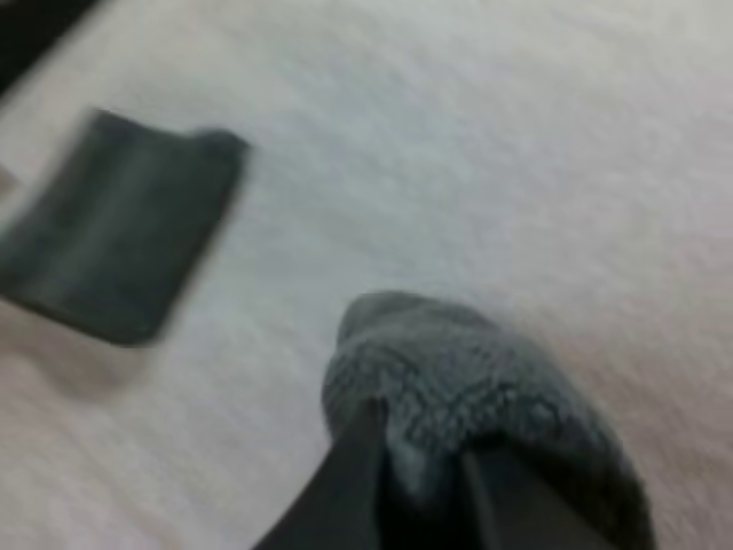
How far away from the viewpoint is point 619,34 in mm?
459

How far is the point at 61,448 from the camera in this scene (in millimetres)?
416

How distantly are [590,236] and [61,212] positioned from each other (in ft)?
1.075

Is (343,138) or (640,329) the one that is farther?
(343,138)

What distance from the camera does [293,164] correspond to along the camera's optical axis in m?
0.469

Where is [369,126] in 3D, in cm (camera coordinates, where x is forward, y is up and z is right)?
(46.9, 10.7, -0.4)

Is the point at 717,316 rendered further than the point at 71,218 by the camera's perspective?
No

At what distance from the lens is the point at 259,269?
440 mm

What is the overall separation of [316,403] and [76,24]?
381 millimetres

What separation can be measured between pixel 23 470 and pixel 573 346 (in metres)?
0.326

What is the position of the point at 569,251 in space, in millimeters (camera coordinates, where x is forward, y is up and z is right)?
(405, 20, 113)

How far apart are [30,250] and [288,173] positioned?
0.547 ft

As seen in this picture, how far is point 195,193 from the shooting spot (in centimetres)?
44.5

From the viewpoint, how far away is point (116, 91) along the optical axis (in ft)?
1.730

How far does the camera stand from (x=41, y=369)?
0.441 meters

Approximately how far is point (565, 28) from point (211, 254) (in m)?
0.279

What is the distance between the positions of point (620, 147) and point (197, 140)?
0.892 feet

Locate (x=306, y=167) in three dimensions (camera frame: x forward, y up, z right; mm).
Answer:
(465, 79, -46)

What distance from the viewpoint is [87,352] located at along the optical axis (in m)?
0.439

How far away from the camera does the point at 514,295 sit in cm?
40.1
